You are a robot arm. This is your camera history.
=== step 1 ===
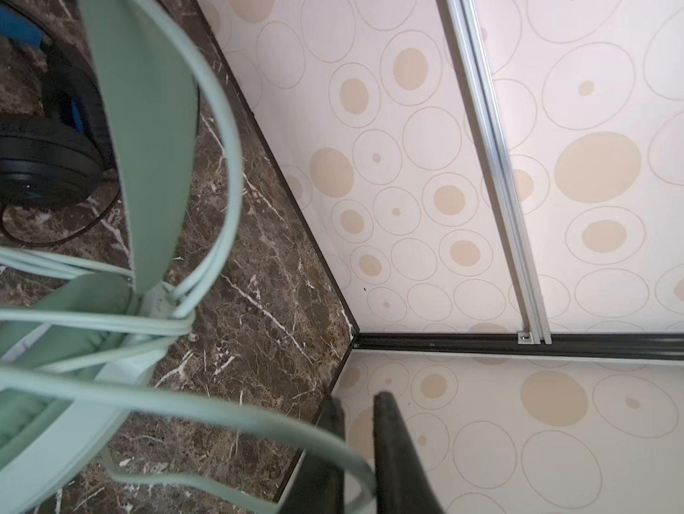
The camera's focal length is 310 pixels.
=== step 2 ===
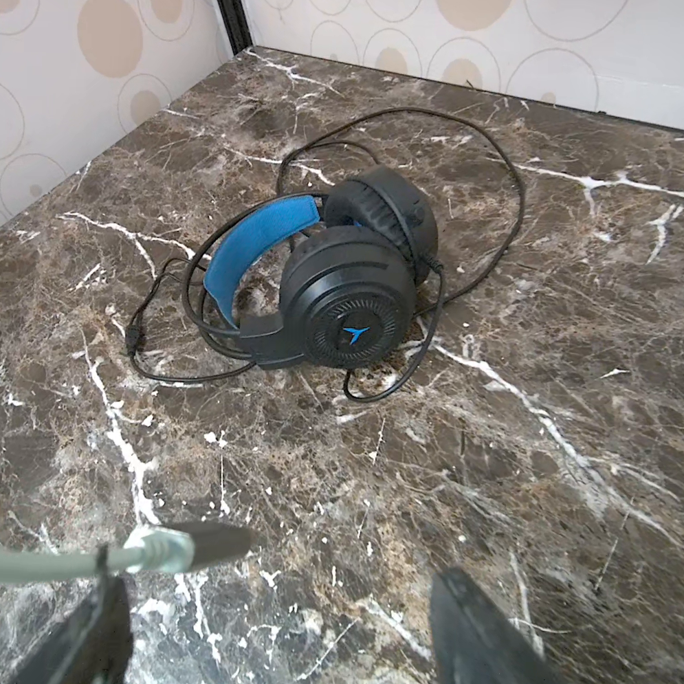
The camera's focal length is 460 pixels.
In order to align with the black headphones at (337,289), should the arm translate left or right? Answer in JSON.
{"estimate": "right"}
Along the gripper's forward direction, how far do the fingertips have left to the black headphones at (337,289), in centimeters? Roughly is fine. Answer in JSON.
{"estimate_cm": 22}
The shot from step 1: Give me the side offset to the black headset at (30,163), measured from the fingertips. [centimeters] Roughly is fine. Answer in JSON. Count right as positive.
{"right_cm": -29}
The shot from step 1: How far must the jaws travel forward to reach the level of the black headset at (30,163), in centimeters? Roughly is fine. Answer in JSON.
{"estimate_cm": 21}
